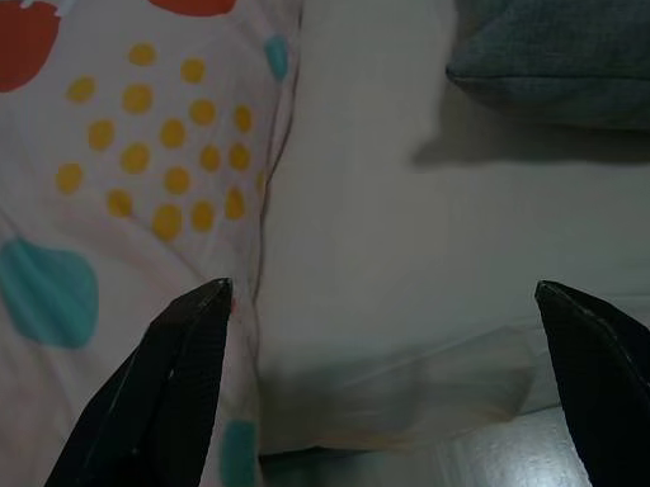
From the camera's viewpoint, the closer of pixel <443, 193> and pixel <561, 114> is pixel <561, 114>.
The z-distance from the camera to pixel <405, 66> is 381 millimetres.
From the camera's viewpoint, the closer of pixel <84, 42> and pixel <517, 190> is pixel <84, 42>.
